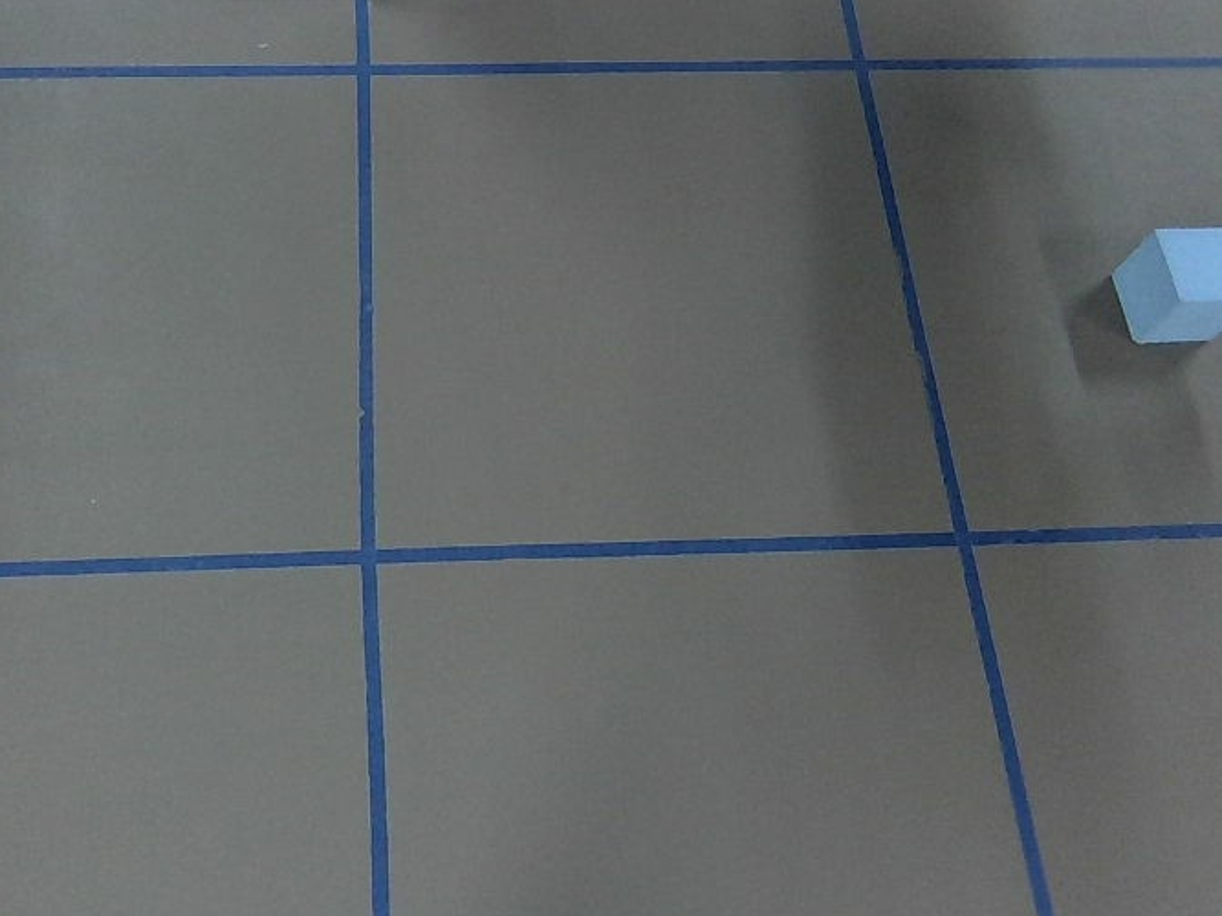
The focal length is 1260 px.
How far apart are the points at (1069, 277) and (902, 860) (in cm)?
45.7
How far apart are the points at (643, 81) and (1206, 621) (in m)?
0.558
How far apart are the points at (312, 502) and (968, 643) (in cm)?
44.3
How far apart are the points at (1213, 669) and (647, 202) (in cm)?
49.7
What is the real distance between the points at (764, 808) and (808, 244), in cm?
41.5
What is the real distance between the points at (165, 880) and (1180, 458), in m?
0.738
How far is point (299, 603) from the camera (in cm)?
81.8
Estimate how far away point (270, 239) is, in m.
0.927
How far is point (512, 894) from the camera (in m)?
0.751
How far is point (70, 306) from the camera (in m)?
0.896
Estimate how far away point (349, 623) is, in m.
0.814
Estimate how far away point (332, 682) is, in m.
0.800
